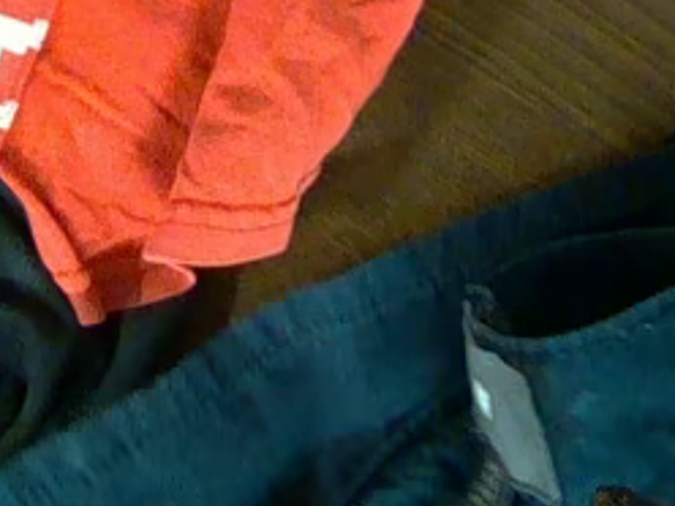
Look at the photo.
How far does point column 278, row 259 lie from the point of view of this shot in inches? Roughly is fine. Depth: 10 in.
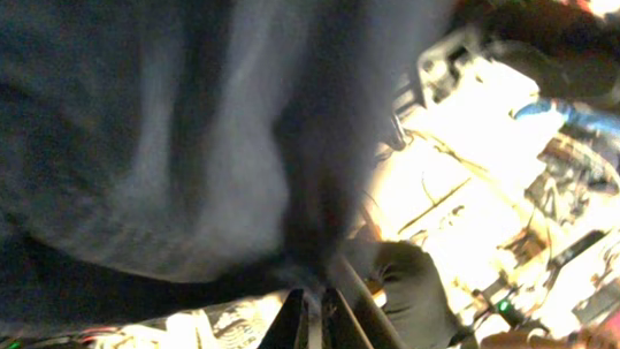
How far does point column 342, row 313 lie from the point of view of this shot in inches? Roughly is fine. Depth: 3 in.
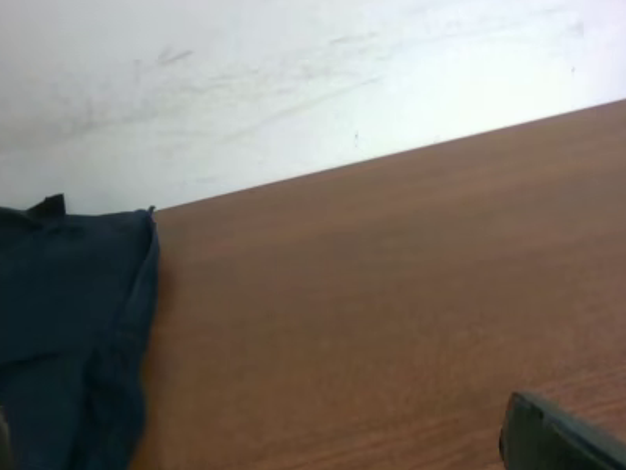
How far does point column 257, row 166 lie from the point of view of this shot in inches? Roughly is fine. Depth: 24 in.
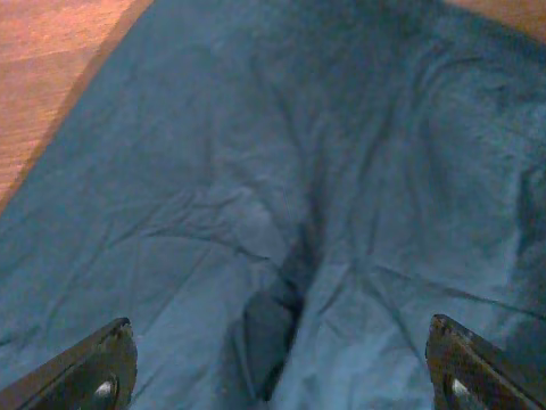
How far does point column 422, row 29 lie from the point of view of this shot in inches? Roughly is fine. Depth: 13 in.
